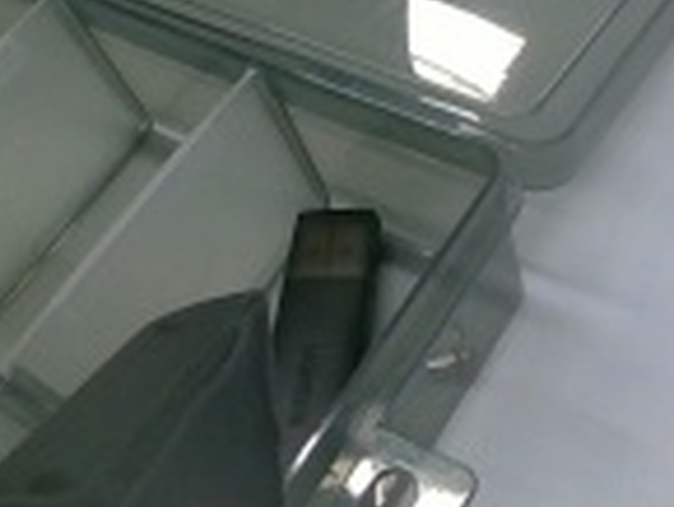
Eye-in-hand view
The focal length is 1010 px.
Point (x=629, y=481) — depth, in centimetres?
16.1 centimetres
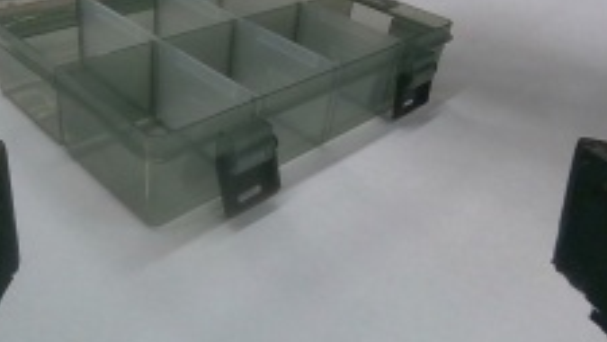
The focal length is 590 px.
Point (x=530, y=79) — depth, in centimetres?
37.4 centimetres
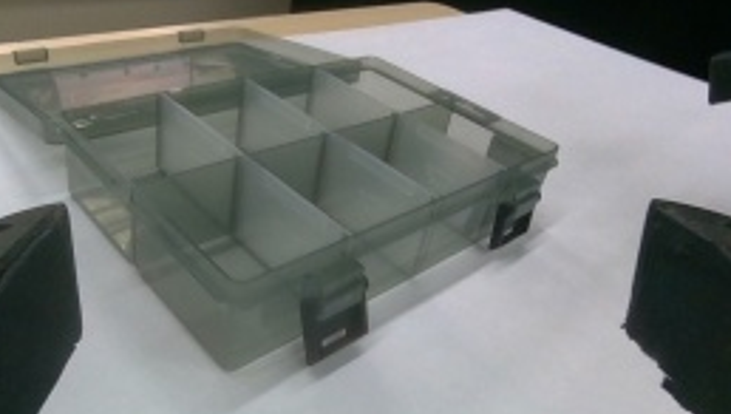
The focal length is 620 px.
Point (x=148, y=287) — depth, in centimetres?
22.7 centimetres
